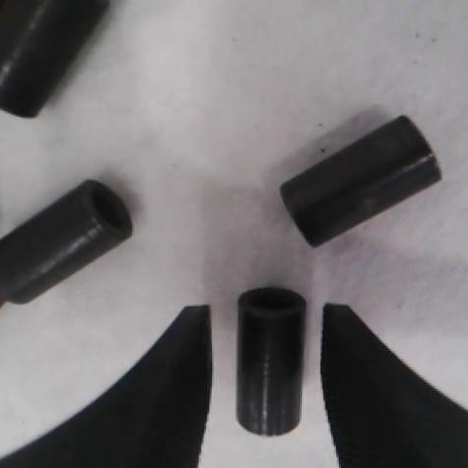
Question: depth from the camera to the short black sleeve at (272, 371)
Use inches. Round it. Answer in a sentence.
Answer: In this image, the depth of the short black sleeve at (272, 371) is roughly 5 in.

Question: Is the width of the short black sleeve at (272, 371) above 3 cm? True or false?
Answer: False.

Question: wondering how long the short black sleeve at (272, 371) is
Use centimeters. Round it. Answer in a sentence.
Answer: The estimate for the length of the short black sleeve at (272, 371) is 4 cm.

